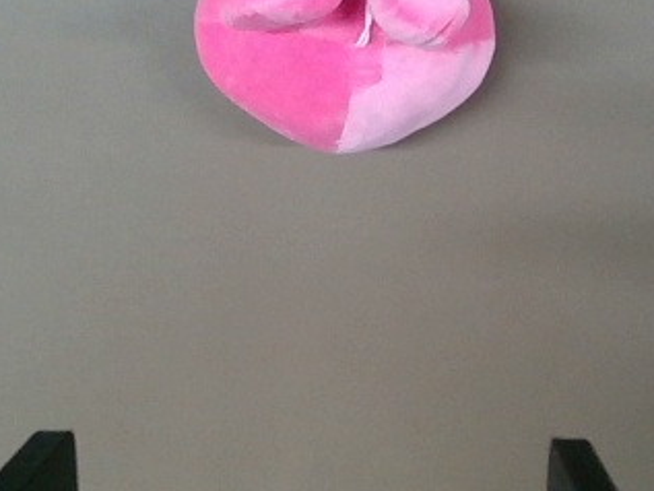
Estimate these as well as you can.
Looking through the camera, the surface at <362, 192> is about 23 inches away.
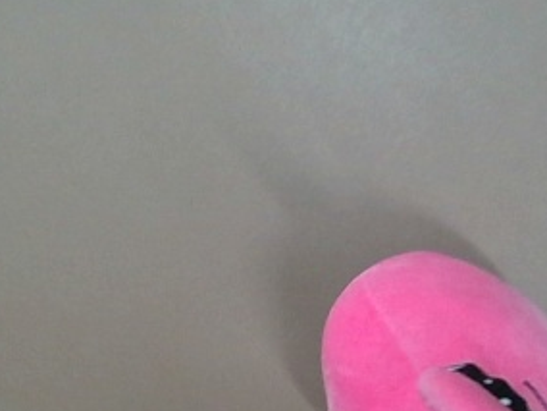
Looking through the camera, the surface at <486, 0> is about 18 inches away.
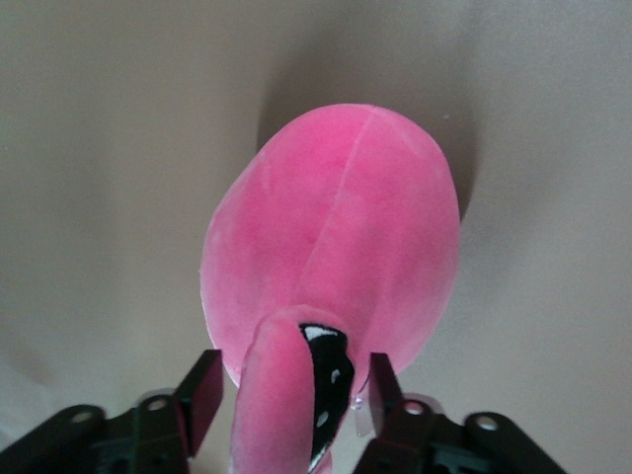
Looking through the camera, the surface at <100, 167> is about 13 inches away.
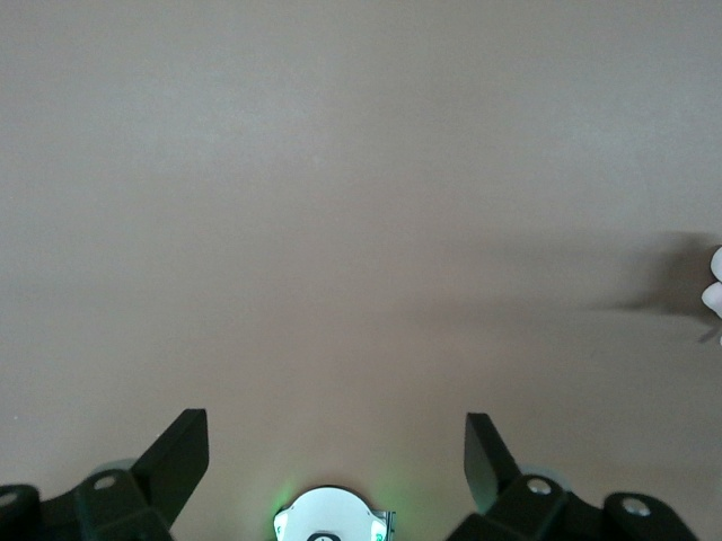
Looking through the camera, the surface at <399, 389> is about 25 inches away.
